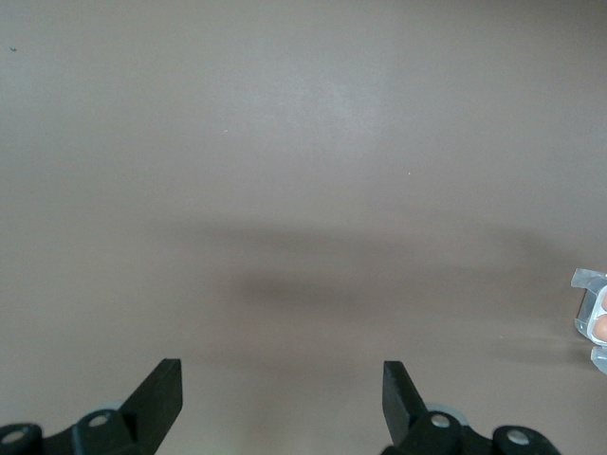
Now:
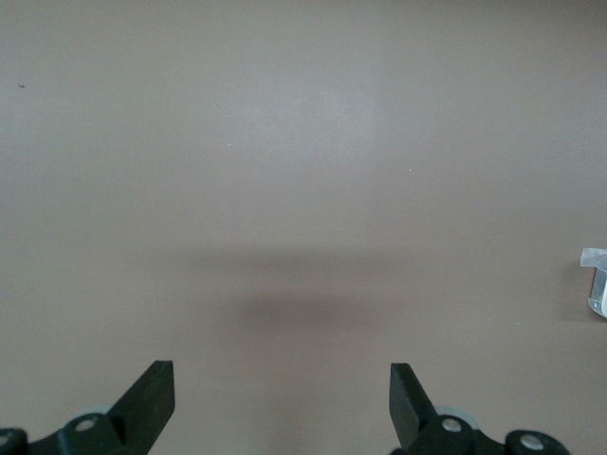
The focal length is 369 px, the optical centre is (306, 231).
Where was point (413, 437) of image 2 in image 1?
on the gripper
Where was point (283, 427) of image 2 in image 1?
[258, 417]
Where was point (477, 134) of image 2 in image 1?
[482, 142]
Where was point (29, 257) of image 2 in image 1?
[14, 227]
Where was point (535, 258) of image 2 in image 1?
[526, 274]
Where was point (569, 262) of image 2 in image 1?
[560, 280]
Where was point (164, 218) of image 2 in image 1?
[154, 200]
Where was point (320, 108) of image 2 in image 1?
[322, 101]
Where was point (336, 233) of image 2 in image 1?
[327, 231]
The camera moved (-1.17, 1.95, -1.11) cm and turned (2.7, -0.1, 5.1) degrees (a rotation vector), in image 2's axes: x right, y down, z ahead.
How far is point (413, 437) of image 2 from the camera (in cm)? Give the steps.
Same point in image 1: it moves with the camera, so can't triangulate
Estimated depth ≈ 11.6 cm
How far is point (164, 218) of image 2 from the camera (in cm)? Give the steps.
Same point in image 1: (154, 200)
Lens distortion: small
With the camera's turn undone = (154, 200) rotated by (-2.7, 0.1, -5.1) degrees = (154, 231)
Shift in y = 231 − 218 = 13 px
Pixels from centre = 231 − 231 = 0 px
Depth = (focal length × move down − pixels from centre × move ahead) ÷ shift = (369 × 1.95 − 0 × (-1.11)) ÷ 13 = (719.55 − 0) ÷ 13 = 719.55 ÷ 13 = 55.3 cm
